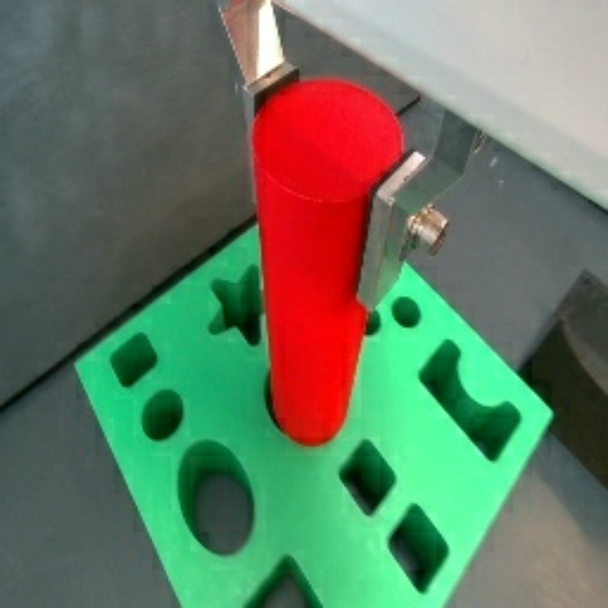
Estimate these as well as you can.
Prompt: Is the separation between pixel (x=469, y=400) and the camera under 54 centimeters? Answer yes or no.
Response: yes

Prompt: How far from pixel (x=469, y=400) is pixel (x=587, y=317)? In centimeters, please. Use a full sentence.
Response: The real-world distance between pixel (x=587, y=317) and pixel (x=469, y=400) is approximately 16.0 centimeters.

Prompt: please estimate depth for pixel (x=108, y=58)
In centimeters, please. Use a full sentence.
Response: In camera coordinates, pixel (x=108, y=58) has a depth of 30.7 centimeters.

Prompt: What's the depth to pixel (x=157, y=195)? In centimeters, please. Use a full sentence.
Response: Along the camera's viewing axis, pixel (x=157, y=195) is 34.2 centimeters out.

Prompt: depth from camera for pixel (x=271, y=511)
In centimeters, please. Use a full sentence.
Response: Along the camera's viewing axis, pixel (x=271, y=511) is 21.6 centimeters out.

